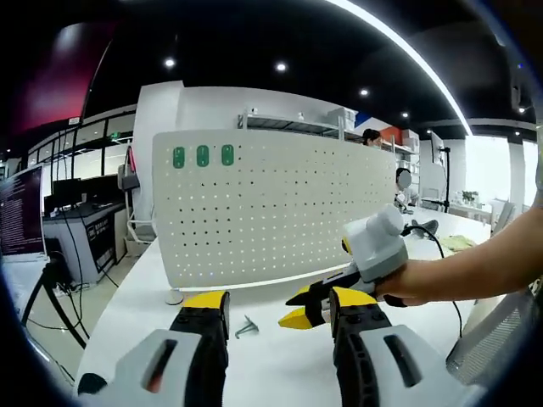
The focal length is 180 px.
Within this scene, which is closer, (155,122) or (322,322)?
(322,322)

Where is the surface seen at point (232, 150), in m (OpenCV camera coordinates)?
(-0.090, -0.118, 0.352)

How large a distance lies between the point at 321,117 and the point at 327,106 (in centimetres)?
31.8

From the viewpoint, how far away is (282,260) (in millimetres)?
435

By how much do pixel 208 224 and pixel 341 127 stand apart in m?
2.64

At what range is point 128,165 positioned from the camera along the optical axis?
180.1 centimetres

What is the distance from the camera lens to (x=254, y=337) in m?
0.25

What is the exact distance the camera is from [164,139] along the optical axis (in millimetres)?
300

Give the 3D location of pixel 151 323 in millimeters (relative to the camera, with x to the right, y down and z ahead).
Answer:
(-250, 232, 235)

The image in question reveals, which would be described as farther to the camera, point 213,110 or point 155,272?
point 213,110

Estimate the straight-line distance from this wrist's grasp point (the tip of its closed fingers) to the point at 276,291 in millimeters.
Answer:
316

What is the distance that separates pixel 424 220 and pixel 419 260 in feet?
4.09

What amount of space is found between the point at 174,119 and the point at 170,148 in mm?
2363

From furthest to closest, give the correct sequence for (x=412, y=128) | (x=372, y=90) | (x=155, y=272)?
(x=412, y=128) > (x=372, y=90) > (x=155, y=272)

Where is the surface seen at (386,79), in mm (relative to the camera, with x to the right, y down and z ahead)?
(1997, -2322, 2154)

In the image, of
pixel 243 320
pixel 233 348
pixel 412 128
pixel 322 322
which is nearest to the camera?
pixel 322 322

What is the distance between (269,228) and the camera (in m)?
0.41

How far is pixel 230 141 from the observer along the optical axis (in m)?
0.35

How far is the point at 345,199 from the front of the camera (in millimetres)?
464

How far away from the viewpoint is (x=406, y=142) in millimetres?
3690

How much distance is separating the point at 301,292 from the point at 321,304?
66 millimetres

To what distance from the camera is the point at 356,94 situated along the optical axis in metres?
2.79

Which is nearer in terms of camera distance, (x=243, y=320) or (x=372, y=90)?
(x=243, y=320)

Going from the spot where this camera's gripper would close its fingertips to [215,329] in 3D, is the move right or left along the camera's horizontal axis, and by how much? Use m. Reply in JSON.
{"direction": "left", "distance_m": 0.025}

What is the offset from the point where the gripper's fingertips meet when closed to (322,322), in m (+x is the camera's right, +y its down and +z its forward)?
(0.061, 0.095, 0.063)

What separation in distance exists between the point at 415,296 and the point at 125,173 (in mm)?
2815

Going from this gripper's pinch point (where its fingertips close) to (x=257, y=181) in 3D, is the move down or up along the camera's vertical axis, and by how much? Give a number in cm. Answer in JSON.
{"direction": "up", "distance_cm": 10.5}
